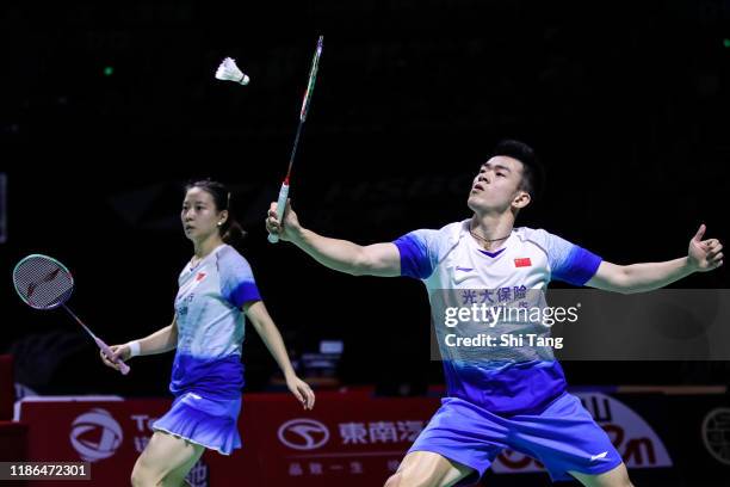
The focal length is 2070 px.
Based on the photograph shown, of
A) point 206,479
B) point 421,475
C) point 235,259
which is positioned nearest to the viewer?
point 421,475

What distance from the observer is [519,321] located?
24.5ft

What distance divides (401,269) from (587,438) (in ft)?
2.98

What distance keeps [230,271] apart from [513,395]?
242cm

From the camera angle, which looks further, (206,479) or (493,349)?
(206,479)

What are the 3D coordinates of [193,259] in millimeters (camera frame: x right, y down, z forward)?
(-811, 76, 9820)

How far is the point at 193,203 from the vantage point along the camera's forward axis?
979 cm

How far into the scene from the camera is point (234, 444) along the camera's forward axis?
9.38 meters

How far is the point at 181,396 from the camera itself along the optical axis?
30.0 feet

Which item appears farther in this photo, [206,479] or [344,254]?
[206,479]

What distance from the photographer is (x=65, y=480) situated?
41.5 ft

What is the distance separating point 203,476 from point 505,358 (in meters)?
6.08

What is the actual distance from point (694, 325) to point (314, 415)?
9.29 m

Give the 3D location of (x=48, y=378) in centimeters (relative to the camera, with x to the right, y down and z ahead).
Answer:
(-358, 153, 2342)

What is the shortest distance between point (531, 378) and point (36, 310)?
17733 millimetres

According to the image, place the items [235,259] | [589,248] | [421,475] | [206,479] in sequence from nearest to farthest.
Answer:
[421,475]
[235,259]
[206,479]
[589,248]

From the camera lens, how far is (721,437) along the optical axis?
1512 centimetres

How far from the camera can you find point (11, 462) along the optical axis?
40.8 ft

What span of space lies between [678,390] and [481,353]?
37.4 feet

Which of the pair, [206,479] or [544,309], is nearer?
[544,309]

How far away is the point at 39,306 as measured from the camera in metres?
9.82

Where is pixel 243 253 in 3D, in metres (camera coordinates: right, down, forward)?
(-1.44, 0.12, 24.69)

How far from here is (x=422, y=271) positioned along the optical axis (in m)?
7.56
